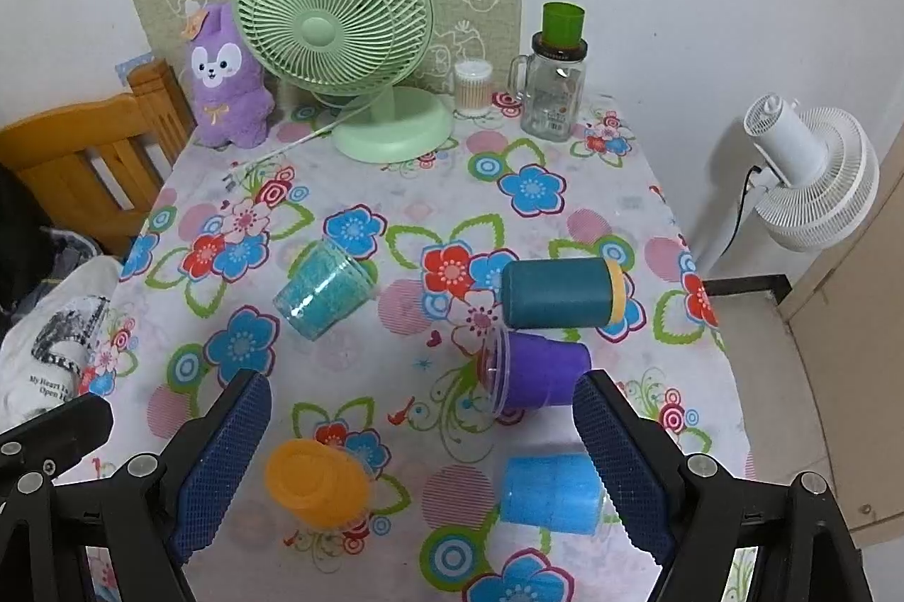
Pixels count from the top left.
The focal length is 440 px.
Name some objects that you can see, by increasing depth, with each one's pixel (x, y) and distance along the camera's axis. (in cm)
- orange plastic cup: [325, 486]; 25.3 cm
- blue plastic cup: [566, 493]; 25.4 cm
- purple plastic cup: [527, 370]; 31.1 cm
- blue plastic cup: [328, 285]; 38.0 cm
- glass mason jar: [549, 81]; 50.5 cm
- purple plush toy: [232, 103]; 56.3 cm
- cotton swab container: [473, 86]; 57.8 cm

